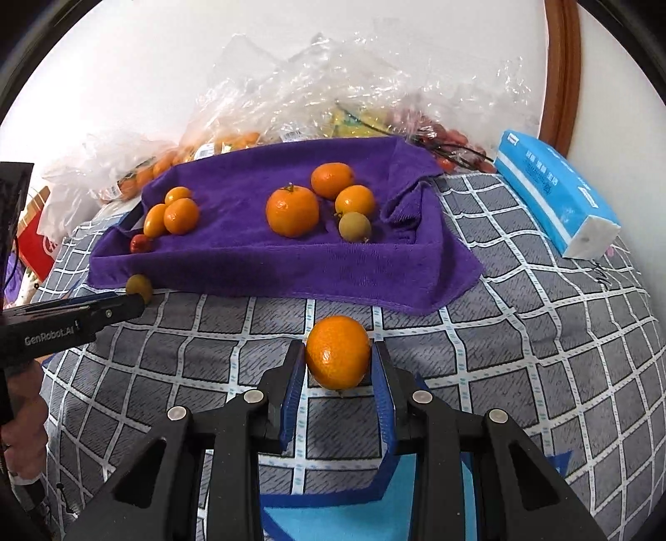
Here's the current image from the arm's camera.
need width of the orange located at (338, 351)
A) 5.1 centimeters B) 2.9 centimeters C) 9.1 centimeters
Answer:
B)
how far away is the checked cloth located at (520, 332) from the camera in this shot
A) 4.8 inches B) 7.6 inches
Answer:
A)
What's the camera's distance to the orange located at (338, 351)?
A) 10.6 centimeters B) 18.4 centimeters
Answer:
A)
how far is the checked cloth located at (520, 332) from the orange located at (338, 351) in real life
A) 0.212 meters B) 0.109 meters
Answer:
B)
